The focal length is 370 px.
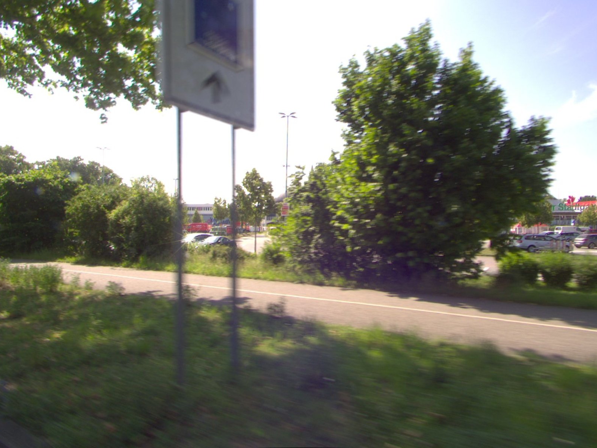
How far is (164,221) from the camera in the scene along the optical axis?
650 inches

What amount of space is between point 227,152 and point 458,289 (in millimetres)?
7400

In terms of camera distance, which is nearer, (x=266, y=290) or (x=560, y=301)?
(x=560, y=301)

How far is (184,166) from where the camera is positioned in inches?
116

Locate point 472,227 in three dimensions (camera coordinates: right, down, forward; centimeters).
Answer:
(427, 8, 897)

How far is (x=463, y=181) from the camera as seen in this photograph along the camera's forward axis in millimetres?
8684

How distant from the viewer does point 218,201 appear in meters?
48.4

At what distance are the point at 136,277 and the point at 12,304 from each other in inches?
198

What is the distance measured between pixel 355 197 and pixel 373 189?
79 centimetres

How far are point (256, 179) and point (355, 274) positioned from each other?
14.3m

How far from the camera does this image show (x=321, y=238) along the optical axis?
1149 cm

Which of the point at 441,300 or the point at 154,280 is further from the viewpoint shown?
the point at 154,280

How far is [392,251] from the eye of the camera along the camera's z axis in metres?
9.36

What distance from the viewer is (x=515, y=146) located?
8651 millimetres

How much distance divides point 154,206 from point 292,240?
27.1 feet

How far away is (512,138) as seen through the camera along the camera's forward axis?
8.78m

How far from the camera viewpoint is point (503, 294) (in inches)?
322

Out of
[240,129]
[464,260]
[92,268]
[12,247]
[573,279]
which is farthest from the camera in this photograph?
[12,247]

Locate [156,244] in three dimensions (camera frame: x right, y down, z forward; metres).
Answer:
(-6.47, 0.90, 16.74)

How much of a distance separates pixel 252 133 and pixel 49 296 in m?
5.67

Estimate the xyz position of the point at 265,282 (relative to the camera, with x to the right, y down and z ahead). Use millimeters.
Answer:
(-975, 1646, 10681)

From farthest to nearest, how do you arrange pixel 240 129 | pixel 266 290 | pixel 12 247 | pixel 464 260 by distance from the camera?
1. pixel 12 247
2. pixel 464 260
3. pixel 266 290
4. pixel 240 129

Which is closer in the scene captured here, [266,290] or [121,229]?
[266,290]
